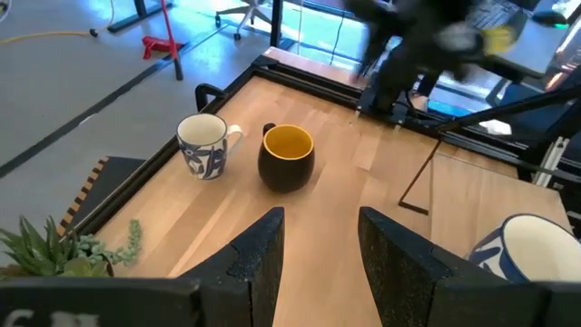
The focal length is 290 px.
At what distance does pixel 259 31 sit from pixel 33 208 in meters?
2.384

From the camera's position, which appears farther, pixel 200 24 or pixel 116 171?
pixel 200 24

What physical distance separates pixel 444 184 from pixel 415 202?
0.530ft

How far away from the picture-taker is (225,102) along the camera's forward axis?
73.6cm

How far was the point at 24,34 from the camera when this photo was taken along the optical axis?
93.19 inches

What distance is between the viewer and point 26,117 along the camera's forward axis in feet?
5.886

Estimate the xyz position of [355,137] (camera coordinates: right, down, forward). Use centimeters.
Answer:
(15.1, -7.0, 71.6)

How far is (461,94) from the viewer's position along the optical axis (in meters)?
2.400

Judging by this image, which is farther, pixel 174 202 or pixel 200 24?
pixel 200 24

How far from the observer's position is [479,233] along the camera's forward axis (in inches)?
15.79

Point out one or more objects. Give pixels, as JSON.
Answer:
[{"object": "orange-yellow mug", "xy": [289, 156]}]

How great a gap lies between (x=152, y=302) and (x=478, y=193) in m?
0.511

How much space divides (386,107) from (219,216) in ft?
1.626

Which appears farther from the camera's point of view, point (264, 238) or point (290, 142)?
point (290, 142)

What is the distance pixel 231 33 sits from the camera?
2854 millimetres

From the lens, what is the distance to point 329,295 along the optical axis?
0.463 m

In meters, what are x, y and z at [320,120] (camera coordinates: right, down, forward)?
(0.067, -0.116, 0.742)

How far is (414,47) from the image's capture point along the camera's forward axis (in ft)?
1.056
